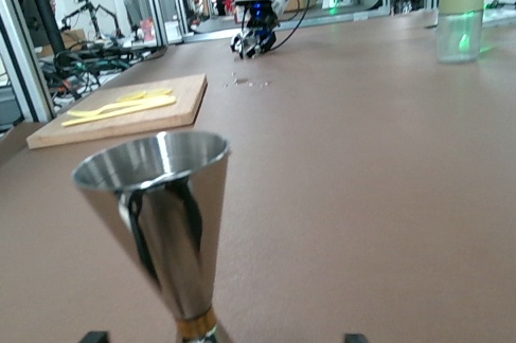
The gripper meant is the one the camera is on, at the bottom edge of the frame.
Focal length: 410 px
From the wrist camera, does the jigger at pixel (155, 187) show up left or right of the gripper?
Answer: The answer is left.
